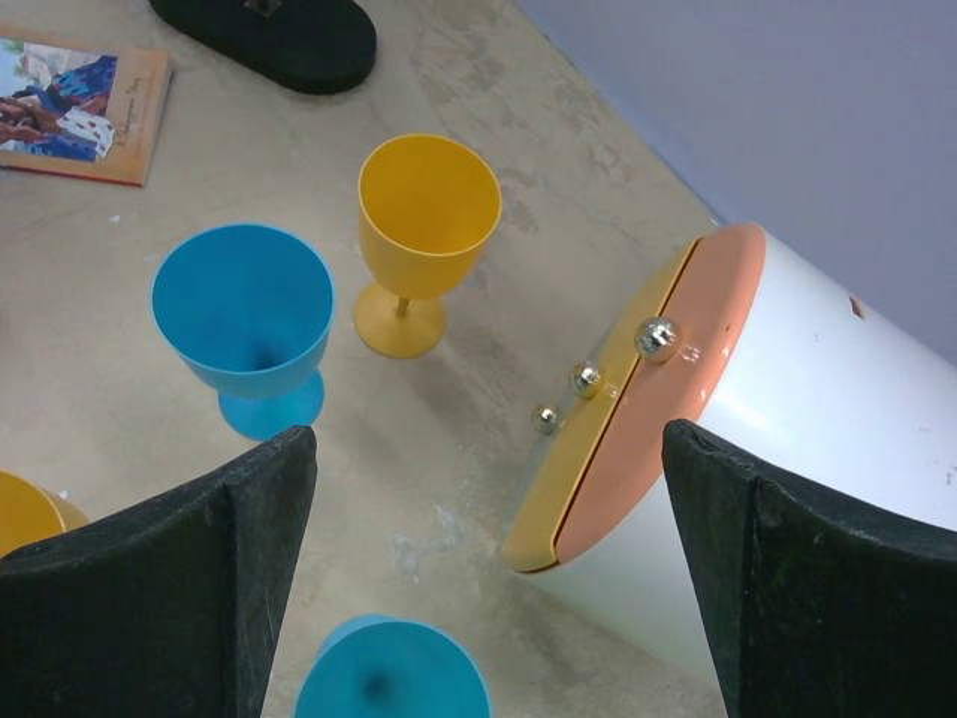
If you stood in front of the camera looking at it, would the blue cup at (244, 295) be on your left?
(a) yes
(b) no
-> (b) no
If every pixel's x is replaced by image width minus x, does the yellow cup at (429, 195) then sit to the left or right of the blue cup at (244, 295)?
(a) right
(b) left
-> (b) left
